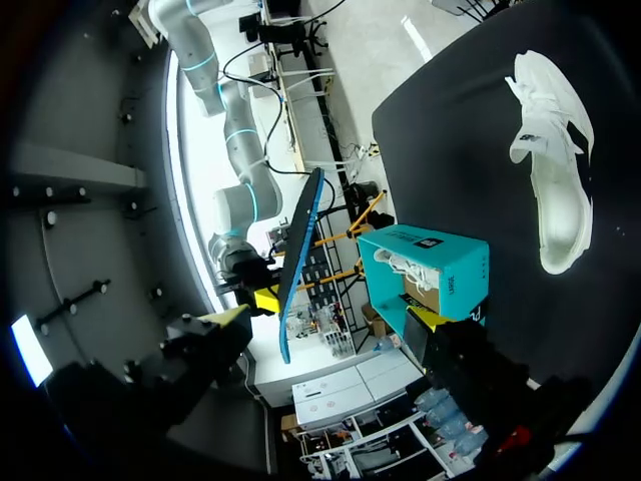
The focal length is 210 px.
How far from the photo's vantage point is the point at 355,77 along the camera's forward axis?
1.87 meters

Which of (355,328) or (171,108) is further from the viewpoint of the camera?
(355,328)

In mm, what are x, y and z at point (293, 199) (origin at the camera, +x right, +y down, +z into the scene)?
(-463, -525, 3066)

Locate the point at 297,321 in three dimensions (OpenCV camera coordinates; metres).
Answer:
(-0.471, 1.474, 3.402)

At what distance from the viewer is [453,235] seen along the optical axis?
438 mm

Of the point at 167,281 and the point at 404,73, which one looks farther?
the point at 167,281

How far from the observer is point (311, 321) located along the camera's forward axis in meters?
3.42

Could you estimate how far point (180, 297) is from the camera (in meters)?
2.72

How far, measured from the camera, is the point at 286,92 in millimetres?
2262

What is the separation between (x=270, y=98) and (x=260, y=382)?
4.69m

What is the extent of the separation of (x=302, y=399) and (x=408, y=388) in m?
1.55

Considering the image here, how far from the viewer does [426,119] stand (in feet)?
1.33

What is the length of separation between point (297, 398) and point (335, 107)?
174.03 inches

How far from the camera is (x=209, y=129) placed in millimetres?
2686

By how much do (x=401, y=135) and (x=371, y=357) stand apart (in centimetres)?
338.3

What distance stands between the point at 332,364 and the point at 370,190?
2.67 meters

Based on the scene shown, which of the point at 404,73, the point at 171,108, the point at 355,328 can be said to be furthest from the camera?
the point at 355,328

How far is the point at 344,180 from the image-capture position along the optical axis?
322.8 centimetres

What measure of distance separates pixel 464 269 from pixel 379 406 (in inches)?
112.72

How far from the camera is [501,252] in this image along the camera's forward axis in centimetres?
30.9

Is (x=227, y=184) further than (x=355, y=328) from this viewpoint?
No

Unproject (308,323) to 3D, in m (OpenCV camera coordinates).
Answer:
(-0.284, 1.519, 3.430)

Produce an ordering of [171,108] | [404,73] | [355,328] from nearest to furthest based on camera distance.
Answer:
1. [404,73]
2. [171,108]
3. [355,328]
